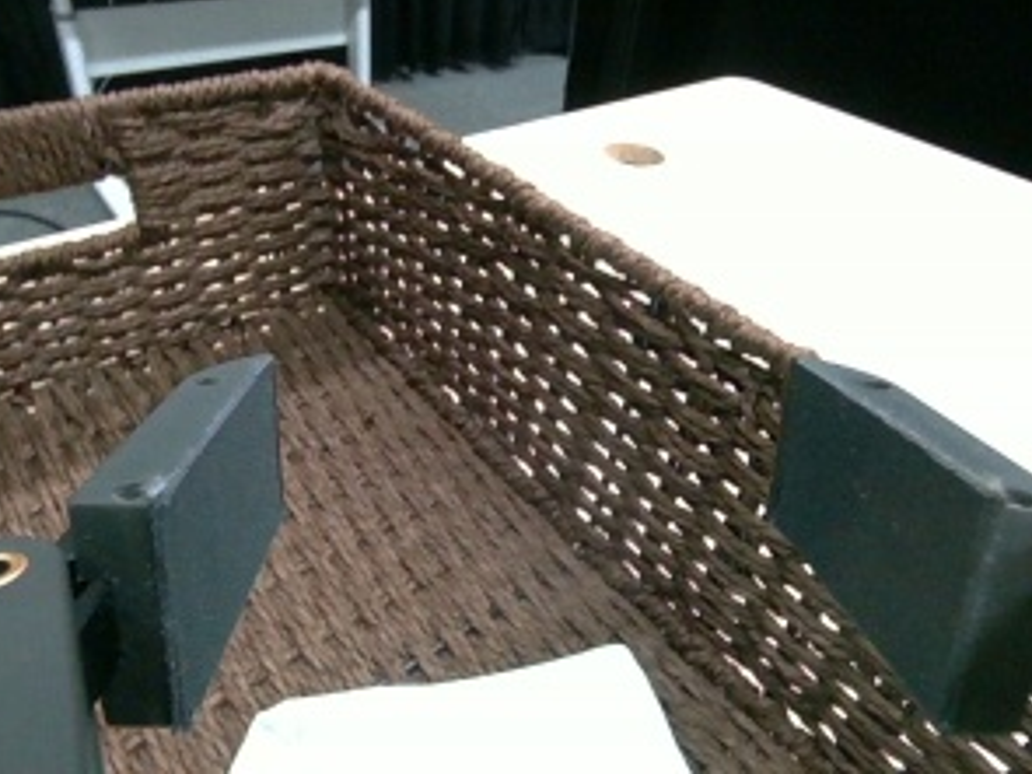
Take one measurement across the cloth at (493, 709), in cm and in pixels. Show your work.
True size ≈ 11.1 cm
Edges: (271, 709), (662, 709)
Apparent size = 662 − 271 = 391 px
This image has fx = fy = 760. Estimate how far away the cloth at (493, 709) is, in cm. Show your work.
Depth = focal length × true size ÷ apparent size = 760 × 11.1 ÷ 391 = 21.6 cm
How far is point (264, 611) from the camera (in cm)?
24.7
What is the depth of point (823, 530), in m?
0.094
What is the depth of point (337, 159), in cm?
32.2
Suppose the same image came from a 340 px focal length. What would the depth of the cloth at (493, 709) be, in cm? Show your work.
Depth = focal length × true size ÷ apparent size = 340 × 11.1 ÷ 391 = 9.7 cm
